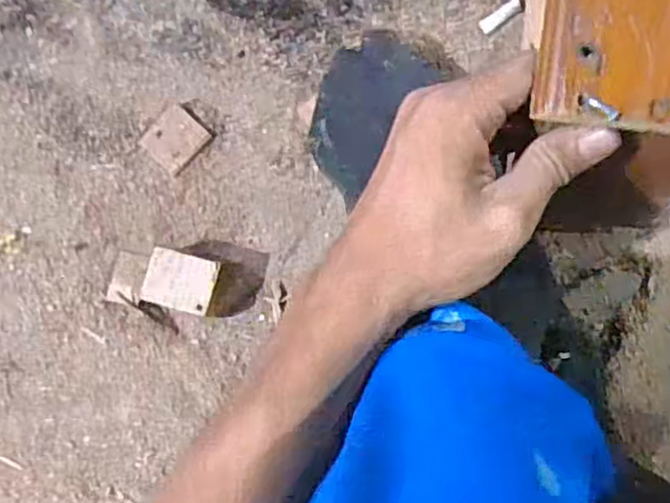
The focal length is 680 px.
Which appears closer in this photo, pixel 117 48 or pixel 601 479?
pixel 601 479

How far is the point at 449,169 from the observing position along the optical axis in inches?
10.31

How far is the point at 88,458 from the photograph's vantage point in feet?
1.641

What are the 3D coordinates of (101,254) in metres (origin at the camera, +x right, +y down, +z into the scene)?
(-0.162, 0.004, 0.498)

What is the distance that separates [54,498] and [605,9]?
0.477m

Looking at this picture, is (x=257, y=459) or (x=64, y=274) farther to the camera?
(x=64, y=274)

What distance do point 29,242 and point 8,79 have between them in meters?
0.121

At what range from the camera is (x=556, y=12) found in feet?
0.879

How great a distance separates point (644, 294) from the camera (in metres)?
0.406

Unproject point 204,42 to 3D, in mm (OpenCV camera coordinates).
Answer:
(-89, -145, 498)

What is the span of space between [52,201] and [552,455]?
1.418ft

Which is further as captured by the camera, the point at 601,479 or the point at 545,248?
the point at 545,248

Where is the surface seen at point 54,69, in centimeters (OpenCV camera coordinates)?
(-20.3, -13.1, 52.9)

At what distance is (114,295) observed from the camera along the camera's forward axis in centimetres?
48.5

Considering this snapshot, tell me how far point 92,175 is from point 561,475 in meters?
0.417

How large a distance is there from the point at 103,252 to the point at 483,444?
1.202 feet

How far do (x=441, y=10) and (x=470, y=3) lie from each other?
0.065 ft

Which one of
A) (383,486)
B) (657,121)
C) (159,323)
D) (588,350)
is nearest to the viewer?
(383,486)

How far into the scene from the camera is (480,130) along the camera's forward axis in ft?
0.870

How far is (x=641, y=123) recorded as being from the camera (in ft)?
0.835

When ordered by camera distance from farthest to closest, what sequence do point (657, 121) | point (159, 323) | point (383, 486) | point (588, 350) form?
point (159, 323) > point (588, 350) > point (657, 121) > point (383, 486)

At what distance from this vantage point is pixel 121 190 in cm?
50.6

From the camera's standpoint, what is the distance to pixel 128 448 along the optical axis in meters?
0.492
